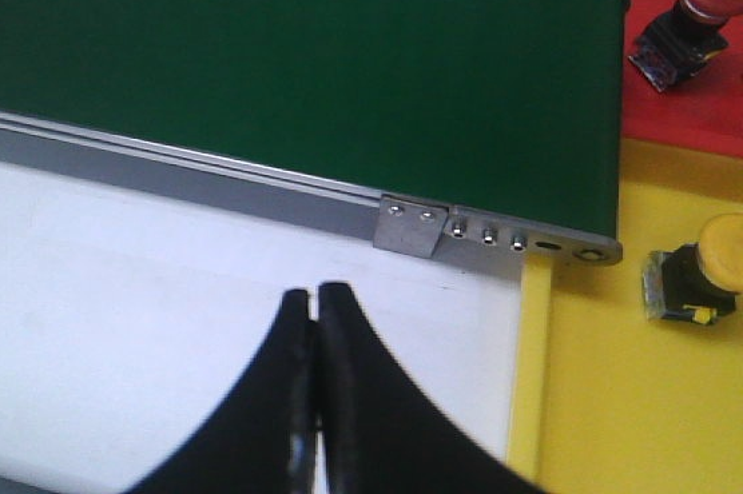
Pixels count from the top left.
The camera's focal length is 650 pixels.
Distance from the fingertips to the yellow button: 25.4 centimetres.
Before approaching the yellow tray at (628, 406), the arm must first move 15.6 centimetres to the right and 16.1 centimetres down.
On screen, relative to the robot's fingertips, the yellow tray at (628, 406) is lower.
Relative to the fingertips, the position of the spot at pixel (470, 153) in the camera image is higher.
